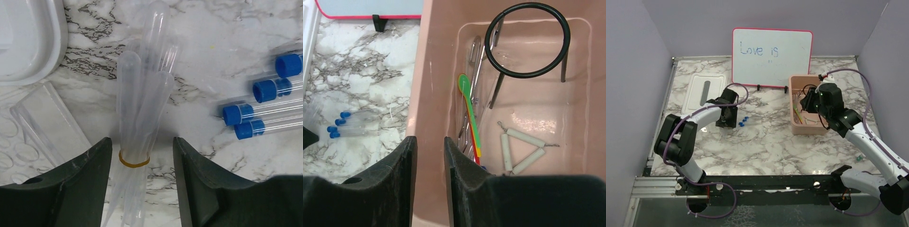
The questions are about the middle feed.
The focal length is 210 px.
> How far is the fingertip position from the green-yellow-red stick near 471,111?
16.8 cm.
> What's the forward offset of the white rod triangle near 522,149 from the fingertips along the tool axis?
7.6 cm.
> side-to-side offset of the white rod triangle near 522,149 from fingertips
Right 13.4 cm.
